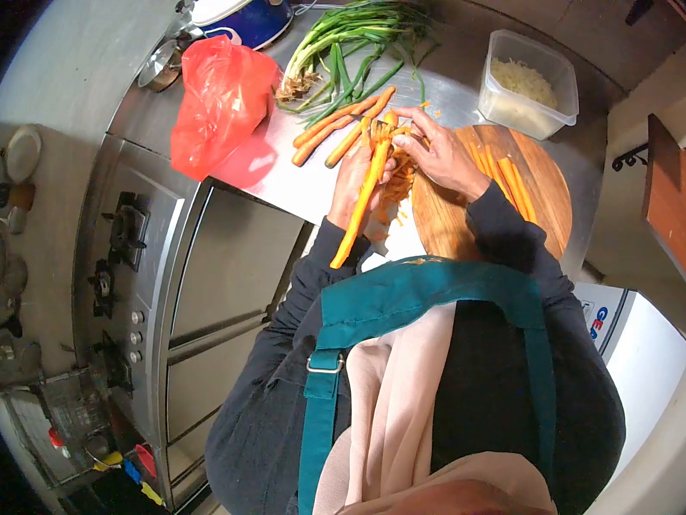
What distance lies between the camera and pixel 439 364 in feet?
0.532

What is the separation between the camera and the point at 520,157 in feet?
1.244

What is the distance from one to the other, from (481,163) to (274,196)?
0.397 m

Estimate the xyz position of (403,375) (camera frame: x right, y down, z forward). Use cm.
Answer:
(4.0, 8.1, 16.4)

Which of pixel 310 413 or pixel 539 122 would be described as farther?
pixel 539 122

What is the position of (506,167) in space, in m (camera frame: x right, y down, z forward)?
(0.281, -0.159, 0.377)

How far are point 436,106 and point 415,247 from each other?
0.285 m

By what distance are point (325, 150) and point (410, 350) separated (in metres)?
0.427

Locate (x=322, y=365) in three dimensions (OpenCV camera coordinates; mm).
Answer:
(-18, 87, 201)

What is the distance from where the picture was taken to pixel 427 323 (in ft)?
0.653

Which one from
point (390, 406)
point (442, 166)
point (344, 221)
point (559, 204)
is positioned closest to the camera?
point (390, 406)

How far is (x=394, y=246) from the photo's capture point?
449 millimetres

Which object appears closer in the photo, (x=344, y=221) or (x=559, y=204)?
(x=344, y=221)

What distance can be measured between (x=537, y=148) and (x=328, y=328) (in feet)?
1.593

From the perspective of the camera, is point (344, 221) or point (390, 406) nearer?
point (390, 406)

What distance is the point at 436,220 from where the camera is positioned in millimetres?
422

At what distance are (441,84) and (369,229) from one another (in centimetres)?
34.1

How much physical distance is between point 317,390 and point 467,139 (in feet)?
1.496

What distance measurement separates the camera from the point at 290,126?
50.5 centimetres

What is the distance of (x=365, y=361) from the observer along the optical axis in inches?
7.05

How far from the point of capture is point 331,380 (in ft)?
0.622

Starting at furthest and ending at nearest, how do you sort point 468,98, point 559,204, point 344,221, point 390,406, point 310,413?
point 468,98
point 559,204
point 344,221
point 310,413
point 390,406

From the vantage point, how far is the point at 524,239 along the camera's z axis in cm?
27.6
